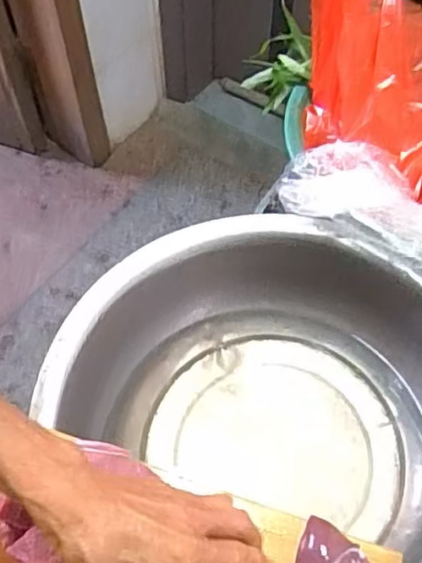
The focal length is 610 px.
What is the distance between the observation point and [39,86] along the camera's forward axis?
1492 mm

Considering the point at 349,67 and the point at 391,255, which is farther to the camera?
the point at 349,67

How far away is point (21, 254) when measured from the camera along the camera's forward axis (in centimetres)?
144.2

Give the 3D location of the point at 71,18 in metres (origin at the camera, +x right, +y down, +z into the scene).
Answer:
(-0.295, -0.559, 1.324)

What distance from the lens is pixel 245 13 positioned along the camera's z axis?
153.8 centimetres

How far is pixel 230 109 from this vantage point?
1.637 metres

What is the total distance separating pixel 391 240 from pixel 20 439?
39.5 cm

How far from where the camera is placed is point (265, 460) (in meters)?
0.616

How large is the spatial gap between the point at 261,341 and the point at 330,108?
27.9 cm

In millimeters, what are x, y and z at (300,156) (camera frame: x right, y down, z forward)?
(97, -133, 654)

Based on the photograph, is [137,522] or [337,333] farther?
[337,333]

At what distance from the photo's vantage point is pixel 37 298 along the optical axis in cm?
136.8

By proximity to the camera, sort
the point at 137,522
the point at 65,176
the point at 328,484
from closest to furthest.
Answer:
1. the point at 137,522
2. the point at 328,484
3. the point at 65,176

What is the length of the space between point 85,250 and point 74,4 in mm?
522

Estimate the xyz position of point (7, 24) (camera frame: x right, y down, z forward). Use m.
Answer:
(-0.448, -0.566, 1.377)

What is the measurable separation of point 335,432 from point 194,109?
3.795ft

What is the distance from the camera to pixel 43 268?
141.1cm

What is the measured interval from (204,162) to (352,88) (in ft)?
2.897

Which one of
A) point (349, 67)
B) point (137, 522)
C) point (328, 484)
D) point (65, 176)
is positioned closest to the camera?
point (137, 522)

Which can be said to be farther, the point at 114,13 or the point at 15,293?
the point at 114,13

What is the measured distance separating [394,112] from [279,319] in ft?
0.835

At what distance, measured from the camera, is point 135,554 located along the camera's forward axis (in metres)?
0.360

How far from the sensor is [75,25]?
1339mm
